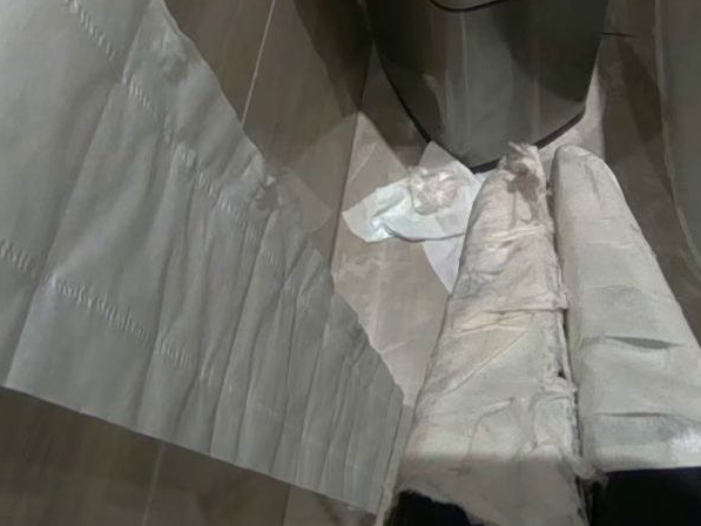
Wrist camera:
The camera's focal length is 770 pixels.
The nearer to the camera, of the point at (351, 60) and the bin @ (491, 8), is the bin @ (491, 8).
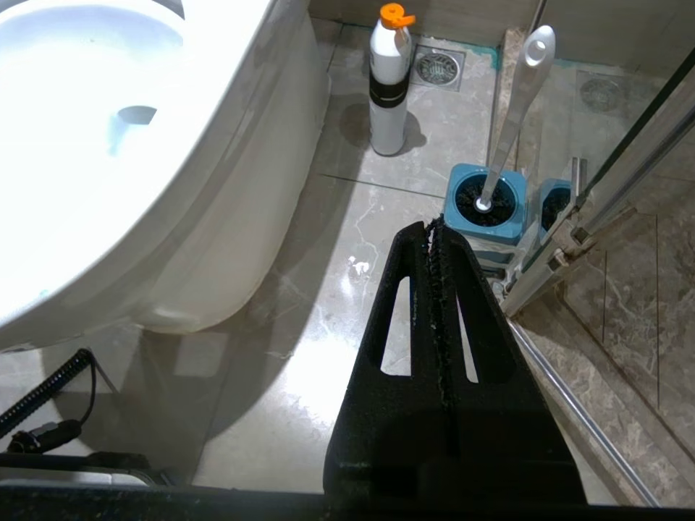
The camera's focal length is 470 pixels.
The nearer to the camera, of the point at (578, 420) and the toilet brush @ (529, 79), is the toilet brush @ (529, 79).
